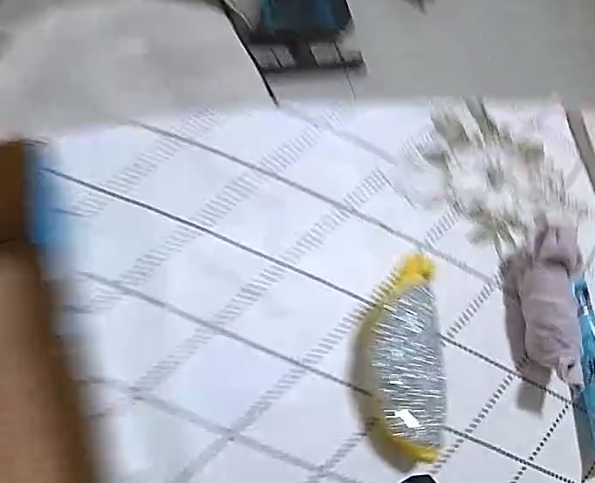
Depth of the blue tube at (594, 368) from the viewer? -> 35.3 cm
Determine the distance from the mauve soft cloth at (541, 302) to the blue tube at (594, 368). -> 7.6 cm
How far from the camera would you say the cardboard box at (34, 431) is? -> 26.8 cm
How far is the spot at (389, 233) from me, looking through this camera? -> 37.3 cm
